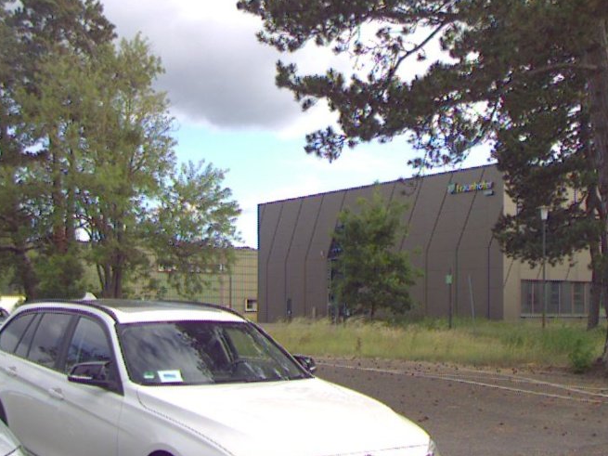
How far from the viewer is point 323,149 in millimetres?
20005

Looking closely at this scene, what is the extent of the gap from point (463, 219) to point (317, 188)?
1564cm

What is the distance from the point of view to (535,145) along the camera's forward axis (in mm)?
42987

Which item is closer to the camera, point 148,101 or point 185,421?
point 185,421

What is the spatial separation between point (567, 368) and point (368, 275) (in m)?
29.0

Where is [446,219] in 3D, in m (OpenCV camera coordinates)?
(9.14, -0.49, 61.04)

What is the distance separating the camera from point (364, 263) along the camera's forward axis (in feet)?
153

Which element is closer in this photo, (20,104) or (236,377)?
(236,377)

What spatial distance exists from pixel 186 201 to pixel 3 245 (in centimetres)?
1864

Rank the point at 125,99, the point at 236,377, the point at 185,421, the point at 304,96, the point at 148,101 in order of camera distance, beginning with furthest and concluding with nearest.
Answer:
the point at 148,101
the point at 125,99
the point at 304,96
the point at 236,377
the point at 185,421

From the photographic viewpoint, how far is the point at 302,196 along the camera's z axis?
243 feet

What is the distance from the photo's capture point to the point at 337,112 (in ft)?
59.9

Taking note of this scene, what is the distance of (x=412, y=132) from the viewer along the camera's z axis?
16.4 metres

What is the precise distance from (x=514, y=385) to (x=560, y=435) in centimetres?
466

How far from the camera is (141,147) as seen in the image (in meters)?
43.3

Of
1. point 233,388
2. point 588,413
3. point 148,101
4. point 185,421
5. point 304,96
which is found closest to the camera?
point 185,421

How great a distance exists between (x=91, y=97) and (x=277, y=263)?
36.7 meters

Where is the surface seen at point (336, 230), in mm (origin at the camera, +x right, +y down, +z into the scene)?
(1633, 166, 48758)

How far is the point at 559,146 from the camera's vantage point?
165ft

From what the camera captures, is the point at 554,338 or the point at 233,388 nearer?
the point at 233,388

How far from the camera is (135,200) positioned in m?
43.4

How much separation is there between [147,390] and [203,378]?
1.30 ft

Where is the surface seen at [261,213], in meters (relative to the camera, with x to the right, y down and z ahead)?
(-3.79, -1.21, 78.54)
